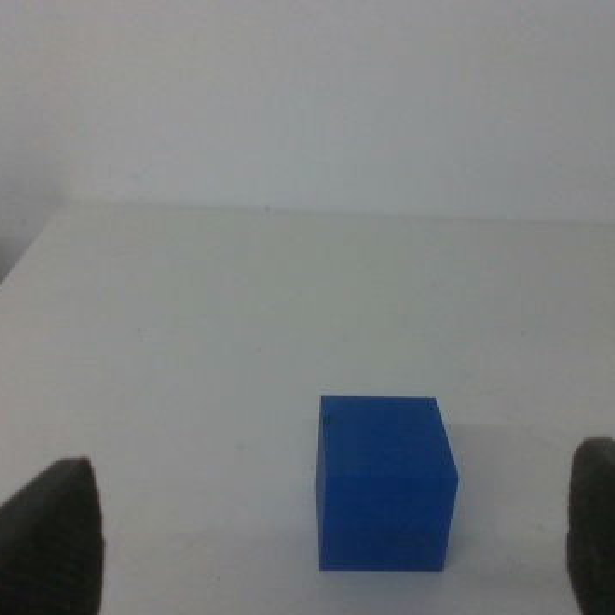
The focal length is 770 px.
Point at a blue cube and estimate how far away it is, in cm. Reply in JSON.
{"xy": [386, 468], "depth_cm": 28.9}
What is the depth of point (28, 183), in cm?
64.1
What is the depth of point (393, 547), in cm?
30.5
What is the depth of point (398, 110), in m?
0.600
